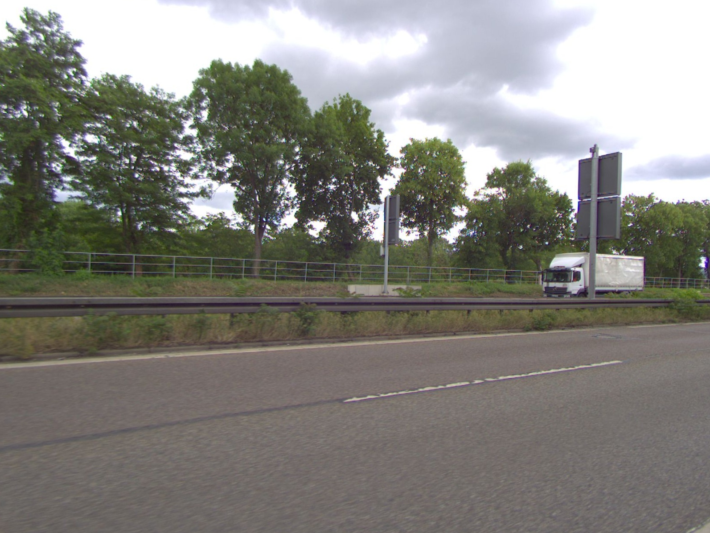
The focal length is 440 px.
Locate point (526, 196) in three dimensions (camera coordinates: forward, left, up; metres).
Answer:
(40.71, -15.77, 6.19)

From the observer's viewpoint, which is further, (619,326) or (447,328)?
(619,326)

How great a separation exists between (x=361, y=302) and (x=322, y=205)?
2478 centimetres

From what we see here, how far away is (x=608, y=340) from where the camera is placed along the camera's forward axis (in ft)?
33.6

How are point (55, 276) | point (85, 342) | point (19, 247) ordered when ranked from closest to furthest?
point (85, 342)
point (55, 276)
point (19, 247)

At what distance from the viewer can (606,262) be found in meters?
32.7

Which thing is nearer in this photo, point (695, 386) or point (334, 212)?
point (695, 386)

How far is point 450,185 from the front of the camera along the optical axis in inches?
1465

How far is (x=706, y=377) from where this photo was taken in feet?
22.3

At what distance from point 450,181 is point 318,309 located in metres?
31.7

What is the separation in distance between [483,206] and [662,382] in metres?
36.5

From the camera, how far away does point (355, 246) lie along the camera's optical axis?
3748cm

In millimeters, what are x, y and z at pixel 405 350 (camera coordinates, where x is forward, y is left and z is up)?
(8358, -966, -1535)

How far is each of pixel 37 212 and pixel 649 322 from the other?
33.3 m

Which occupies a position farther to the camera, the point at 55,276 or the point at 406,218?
the point at 406,218

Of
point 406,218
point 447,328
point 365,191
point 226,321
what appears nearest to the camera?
point 226,321

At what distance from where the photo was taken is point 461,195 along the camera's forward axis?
3948 centimetres

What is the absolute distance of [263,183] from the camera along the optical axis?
102ft

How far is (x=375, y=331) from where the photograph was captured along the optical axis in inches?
398

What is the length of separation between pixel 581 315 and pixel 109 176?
92.4 ft

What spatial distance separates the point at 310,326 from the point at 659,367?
20.8 ft

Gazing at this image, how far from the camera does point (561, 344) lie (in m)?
9.63

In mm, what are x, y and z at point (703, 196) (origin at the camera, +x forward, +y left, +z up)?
(68389, -53425, 10261)
